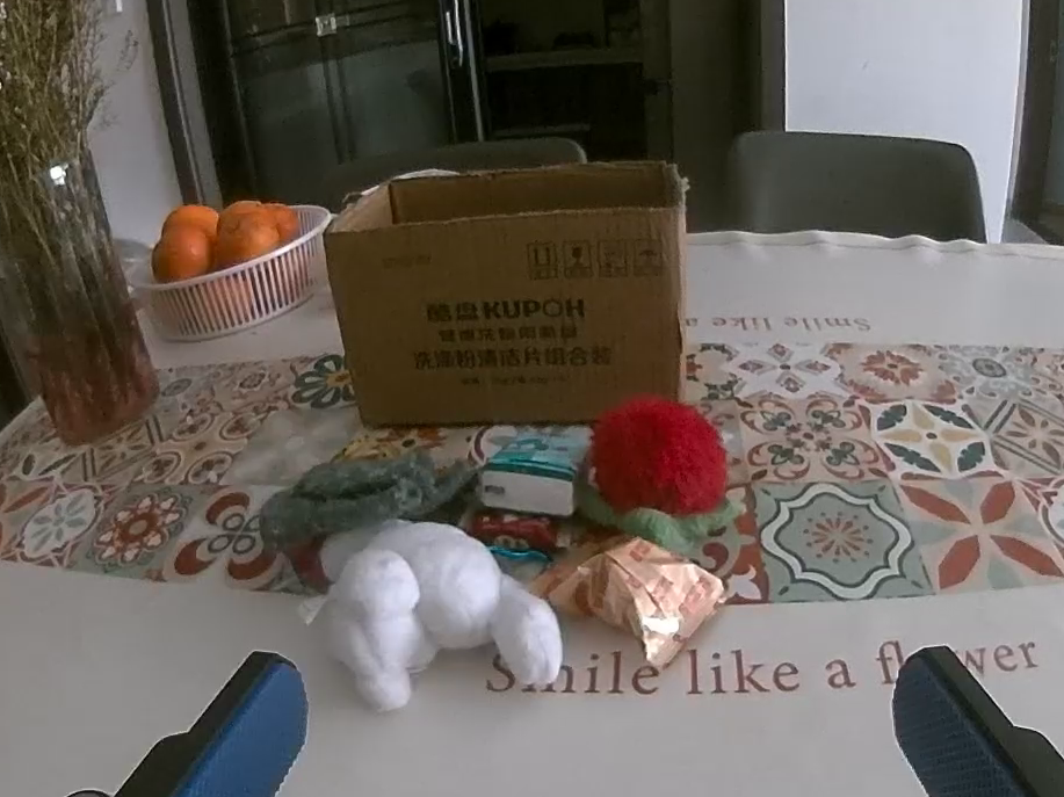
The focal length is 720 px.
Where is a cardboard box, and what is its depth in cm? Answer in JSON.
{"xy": [525, 296], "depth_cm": 44.0}
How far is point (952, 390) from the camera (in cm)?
50.8
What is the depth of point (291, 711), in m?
0.102
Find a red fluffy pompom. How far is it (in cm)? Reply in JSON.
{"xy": [659, 453], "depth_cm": 37.1}
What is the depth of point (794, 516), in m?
0.405
